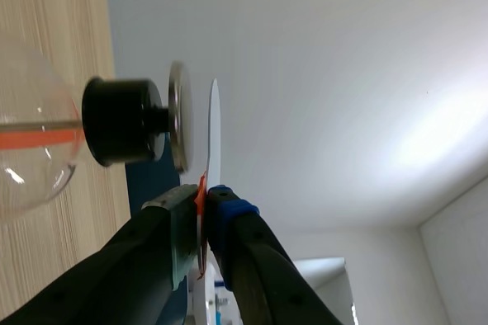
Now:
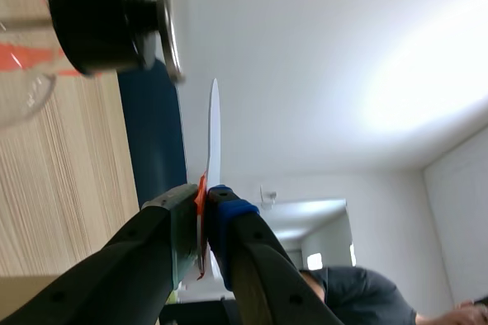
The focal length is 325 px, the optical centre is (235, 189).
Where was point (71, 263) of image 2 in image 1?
out of view
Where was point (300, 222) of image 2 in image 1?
hidden
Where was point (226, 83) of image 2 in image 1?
[224, 146]
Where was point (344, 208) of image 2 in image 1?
[343, 267]
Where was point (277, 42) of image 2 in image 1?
[272, 109]
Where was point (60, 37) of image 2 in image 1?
[87, 137]
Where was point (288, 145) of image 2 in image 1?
[285, 204]
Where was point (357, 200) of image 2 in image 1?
[356, 259]
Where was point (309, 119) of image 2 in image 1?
[304, 178]
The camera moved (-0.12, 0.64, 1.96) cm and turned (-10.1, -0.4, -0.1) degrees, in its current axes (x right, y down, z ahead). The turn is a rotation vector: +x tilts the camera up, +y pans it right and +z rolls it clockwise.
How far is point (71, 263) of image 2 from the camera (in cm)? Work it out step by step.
Match in image 1: out of view, so can't triangulate
Depth by eye ≈ 32.1 cm
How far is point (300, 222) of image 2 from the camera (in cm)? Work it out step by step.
Match in image 1: hidden, so can't triangulate
Depth by eye ≈ 329.6 cm
